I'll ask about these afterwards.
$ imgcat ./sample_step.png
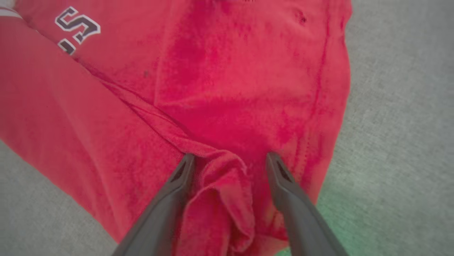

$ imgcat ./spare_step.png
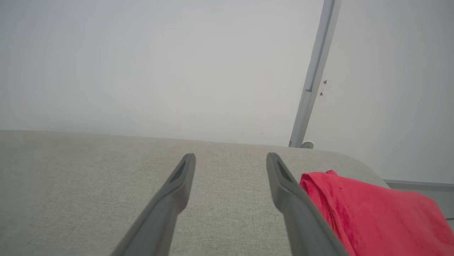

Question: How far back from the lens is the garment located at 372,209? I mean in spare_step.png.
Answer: 20.5cm.

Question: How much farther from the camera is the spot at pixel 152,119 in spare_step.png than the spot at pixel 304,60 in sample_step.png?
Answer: 45.1cm.

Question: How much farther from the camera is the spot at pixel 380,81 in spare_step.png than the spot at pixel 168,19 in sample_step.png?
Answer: 43.5cm.

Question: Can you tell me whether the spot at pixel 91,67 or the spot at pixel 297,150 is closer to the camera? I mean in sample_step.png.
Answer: The spot at pixel 297,150.

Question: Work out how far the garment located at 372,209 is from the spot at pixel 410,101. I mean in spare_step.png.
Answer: 65.0cm.

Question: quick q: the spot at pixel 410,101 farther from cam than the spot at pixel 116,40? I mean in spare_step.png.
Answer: Yes.

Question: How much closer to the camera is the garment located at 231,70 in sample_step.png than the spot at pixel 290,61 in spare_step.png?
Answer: 37.5cm.

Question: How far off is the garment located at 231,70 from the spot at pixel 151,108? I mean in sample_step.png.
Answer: 5.9cm.

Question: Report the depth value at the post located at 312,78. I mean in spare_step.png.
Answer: 55.3cm.

